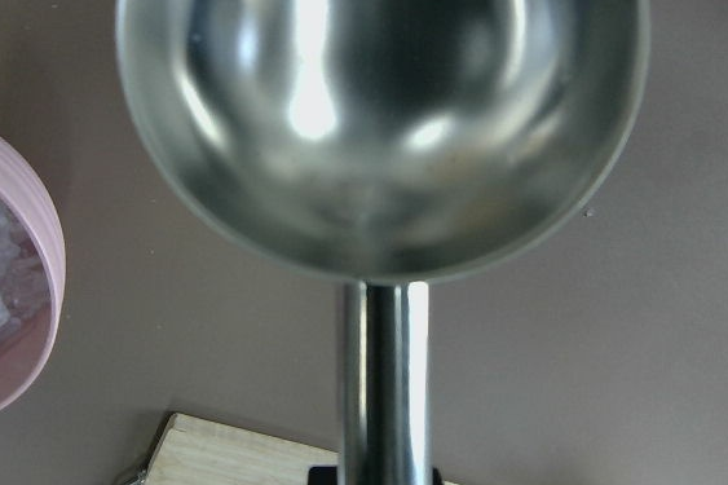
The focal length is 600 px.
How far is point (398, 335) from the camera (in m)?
0.10
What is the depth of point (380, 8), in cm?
12.7
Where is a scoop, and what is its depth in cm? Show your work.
Location: (382, 65)
Edge pixels: (164, 175), (604, 175)
Apparent span = 604 - 164 = 440 px
Real span ≈ 8.7 cm
Distance from the camera = focal length × real span / apparent span = 600 × 8.7 / 440 = 11.9 cm
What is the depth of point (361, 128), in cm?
12.3
